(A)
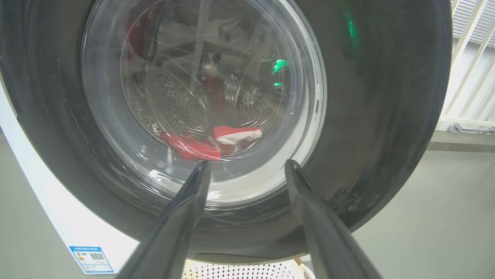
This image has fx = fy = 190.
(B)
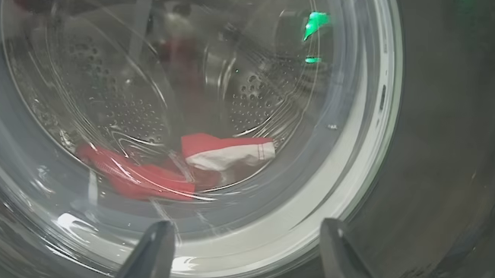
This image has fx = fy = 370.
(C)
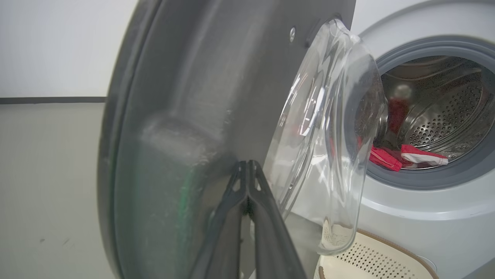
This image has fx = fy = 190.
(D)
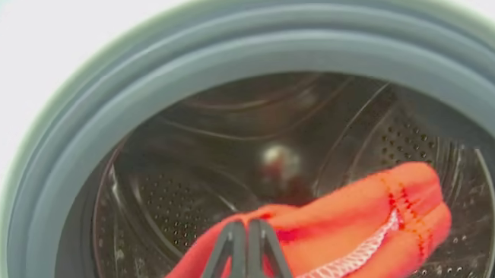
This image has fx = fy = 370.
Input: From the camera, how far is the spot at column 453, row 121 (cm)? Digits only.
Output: 18.8
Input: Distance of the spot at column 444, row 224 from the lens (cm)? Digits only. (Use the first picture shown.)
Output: 75.1
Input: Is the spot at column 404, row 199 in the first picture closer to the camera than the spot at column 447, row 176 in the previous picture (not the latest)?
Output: Nope.
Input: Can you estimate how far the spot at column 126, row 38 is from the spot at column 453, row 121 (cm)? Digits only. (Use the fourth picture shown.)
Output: 16.2
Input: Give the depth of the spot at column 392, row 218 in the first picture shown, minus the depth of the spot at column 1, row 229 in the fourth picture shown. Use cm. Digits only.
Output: 56.2
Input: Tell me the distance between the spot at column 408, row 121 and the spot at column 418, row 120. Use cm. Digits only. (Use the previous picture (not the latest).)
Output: 2.9
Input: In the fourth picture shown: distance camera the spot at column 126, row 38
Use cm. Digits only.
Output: 17.2
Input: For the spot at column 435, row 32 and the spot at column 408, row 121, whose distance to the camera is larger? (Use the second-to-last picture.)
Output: spot at column 408, row 121
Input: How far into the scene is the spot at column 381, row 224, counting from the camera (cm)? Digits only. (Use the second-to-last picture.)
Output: 52.8
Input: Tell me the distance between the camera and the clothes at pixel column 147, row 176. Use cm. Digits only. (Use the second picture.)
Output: 40.1
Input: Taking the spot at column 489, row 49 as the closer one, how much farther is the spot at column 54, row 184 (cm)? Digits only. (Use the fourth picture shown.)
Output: 2.6
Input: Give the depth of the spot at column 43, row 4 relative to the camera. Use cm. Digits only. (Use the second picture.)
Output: 32.0
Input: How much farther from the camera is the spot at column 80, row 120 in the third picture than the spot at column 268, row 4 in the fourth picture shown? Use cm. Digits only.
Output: 68.1
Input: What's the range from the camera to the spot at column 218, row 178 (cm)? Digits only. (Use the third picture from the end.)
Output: 40.9
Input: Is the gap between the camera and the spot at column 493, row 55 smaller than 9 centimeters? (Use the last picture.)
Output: Nope.
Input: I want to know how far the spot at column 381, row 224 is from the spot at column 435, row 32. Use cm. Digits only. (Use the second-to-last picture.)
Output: 48.3
